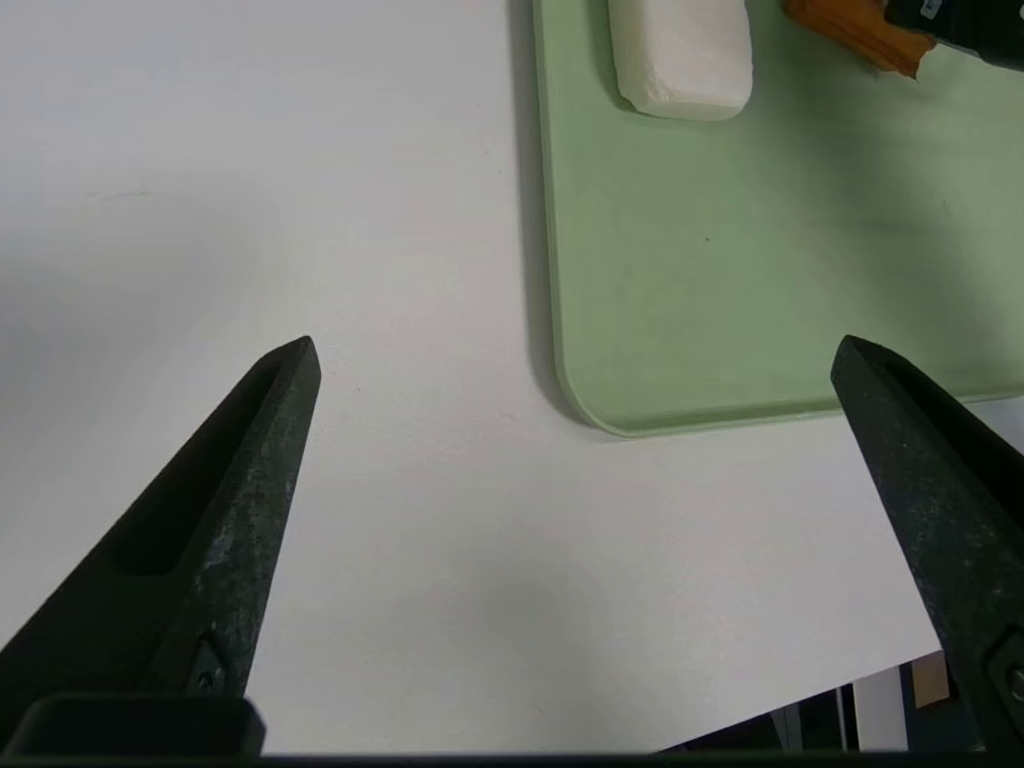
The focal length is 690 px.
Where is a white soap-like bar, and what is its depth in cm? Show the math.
Location: (681, 38)
Edges: (614, 60), (751, 60)
Size in pixels = 751 - 614 = 137 px
Real size ~ 6.1 cm
Distance from the camera = focal length * real size / size in pixels = 690 * 6.1 / 137 = 30.7 cm
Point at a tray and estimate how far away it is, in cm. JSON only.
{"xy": [851, 211], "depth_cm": 36.0}
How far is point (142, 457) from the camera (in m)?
0.223
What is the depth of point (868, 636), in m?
0.364
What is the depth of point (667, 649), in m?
0.309
